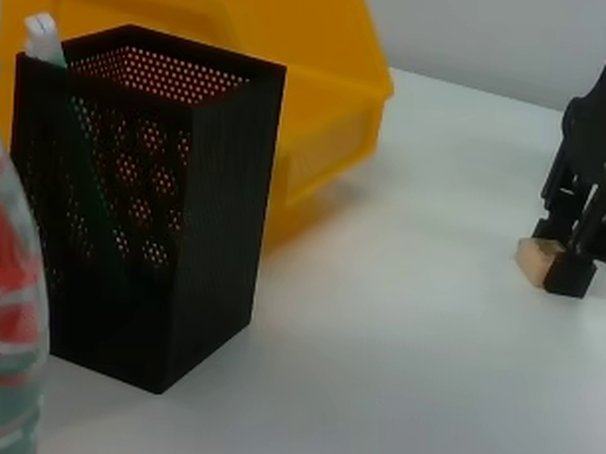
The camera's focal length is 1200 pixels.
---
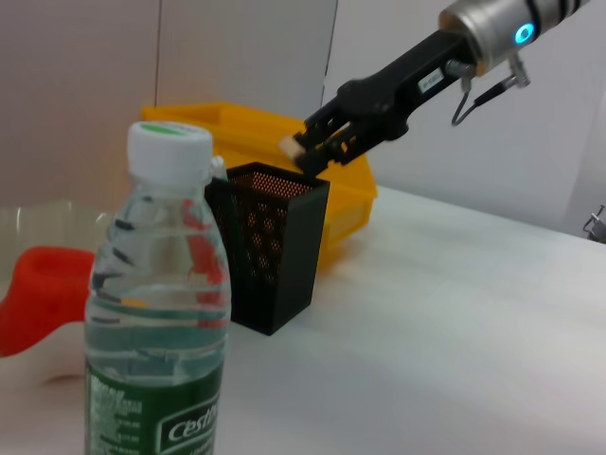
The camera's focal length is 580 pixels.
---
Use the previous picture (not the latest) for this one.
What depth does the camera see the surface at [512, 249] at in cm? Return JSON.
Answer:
{"estimate_cm": 61.2}
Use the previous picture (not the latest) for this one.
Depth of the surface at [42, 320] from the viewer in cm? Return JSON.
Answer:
{"estimate_cm": 24.5}
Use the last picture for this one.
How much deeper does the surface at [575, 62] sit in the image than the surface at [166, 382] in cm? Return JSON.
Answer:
{"estimate_cm": 56.6}
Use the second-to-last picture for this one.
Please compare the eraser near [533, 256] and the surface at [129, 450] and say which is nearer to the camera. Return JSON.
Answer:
{"estimate": "surface at [129, 450]"}
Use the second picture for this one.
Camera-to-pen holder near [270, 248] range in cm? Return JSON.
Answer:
{"estimate_cm": 41.5}
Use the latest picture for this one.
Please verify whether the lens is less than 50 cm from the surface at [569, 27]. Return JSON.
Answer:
{"estimate": false}
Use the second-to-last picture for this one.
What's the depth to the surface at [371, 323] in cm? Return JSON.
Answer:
{"estimate_cm": 50.9}
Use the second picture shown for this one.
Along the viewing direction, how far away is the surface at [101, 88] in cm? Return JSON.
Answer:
{"estimate_cm": 52.8}
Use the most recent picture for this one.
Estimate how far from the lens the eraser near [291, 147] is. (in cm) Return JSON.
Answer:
{"estimate_cm": 46.5}
